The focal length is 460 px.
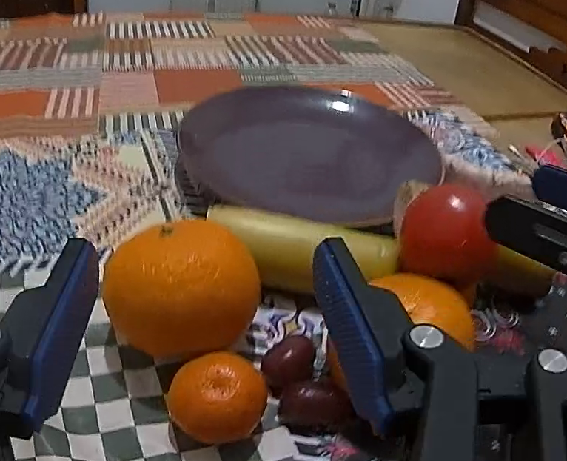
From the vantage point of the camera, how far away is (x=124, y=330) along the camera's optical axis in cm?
17.2

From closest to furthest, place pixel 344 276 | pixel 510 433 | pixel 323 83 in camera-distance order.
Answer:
pixel 510 433
pixel 344 276
pixel 323 83

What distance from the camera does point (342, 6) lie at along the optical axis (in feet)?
7.307

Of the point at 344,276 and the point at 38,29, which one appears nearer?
the point at 344,276

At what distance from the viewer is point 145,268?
16.9 centimetres

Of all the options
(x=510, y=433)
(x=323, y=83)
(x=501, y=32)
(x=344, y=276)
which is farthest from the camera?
(x=501, y=32)

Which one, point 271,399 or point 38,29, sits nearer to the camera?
point 271,399

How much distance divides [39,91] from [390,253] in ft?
2.574

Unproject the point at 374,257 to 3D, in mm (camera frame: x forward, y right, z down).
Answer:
(224, 45, 14)

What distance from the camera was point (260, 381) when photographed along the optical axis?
17.0 cm

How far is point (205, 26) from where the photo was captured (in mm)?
1163

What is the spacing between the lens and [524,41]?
1.390 meters

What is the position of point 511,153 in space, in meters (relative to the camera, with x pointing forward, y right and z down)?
(0.827, 0.462, -0.129)

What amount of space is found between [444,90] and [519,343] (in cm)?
93.5

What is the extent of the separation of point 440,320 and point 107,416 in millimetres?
139

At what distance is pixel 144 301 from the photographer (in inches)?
6.46

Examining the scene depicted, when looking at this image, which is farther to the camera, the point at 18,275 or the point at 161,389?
the point at 18,275

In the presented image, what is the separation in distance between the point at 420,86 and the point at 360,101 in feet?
2.381

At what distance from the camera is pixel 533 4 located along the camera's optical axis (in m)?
1.288

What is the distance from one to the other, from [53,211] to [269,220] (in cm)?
14.1

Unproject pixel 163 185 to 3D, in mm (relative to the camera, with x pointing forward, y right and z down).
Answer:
(303, -82, -30)

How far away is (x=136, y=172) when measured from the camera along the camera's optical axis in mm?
308

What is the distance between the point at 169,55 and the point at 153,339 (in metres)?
0.930
